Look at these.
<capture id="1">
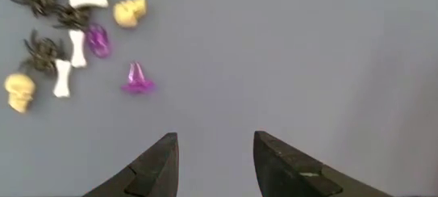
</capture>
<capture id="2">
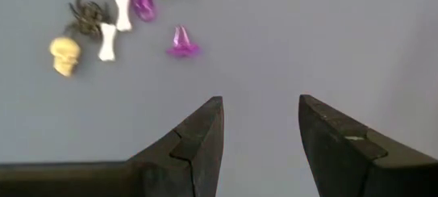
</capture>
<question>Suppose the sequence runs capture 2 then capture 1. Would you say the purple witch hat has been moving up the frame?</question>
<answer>No</answer>
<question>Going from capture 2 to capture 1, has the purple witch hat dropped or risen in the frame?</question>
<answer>Dropped</answer>
